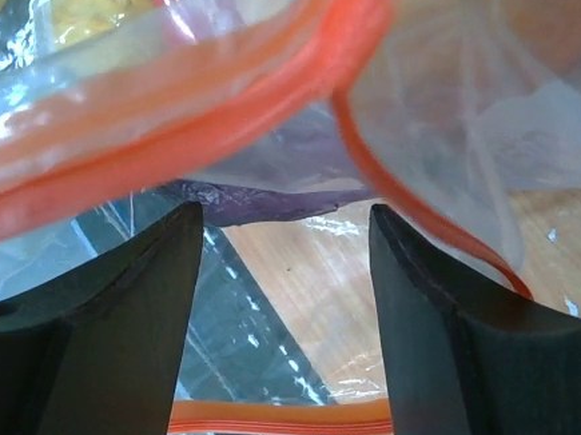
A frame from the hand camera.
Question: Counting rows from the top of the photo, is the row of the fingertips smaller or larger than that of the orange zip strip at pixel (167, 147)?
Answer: larger

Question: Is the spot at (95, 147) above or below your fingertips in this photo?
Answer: above

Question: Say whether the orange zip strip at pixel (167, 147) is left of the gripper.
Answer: yes

